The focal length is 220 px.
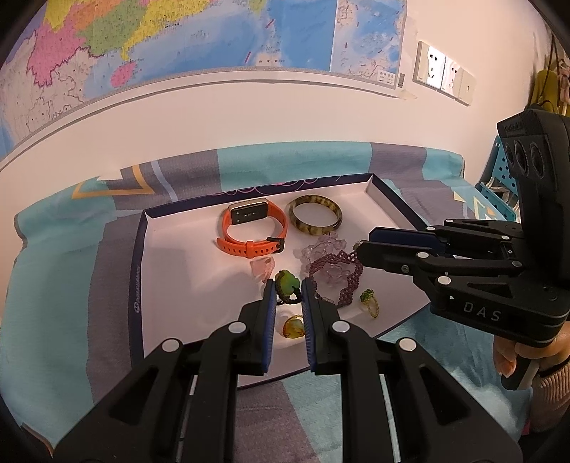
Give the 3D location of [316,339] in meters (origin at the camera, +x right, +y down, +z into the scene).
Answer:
(0.011, 0.041, 0.075)

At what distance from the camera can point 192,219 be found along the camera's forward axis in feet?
0.743

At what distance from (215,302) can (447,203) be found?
0.389 metres

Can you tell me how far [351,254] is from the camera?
0.207m

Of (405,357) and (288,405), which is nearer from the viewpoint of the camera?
(405,357)

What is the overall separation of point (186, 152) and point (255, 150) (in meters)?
0.097

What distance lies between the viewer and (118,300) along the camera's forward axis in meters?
0.152

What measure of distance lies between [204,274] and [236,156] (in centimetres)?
16.9

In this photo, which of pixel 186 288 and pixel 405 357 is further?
pixel 186 288

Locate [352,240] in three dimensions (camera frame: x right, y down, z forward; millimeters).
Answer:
(72, 12, 231)

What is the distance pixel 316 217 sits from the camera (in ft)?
0.831

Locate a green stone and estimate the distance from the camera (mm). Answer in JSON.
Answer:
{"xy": [287, 281], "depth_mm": 123}

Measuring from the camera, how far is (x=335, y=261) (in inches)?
7.50

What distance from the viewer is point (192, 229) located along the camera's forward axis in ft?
0.728

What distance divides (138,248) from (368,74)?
15.10 inches

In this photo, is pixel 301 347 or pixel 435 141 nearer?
pixel 301 347

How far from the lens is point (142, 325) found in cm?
12.7

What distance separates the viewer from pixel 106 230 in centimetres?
20.8
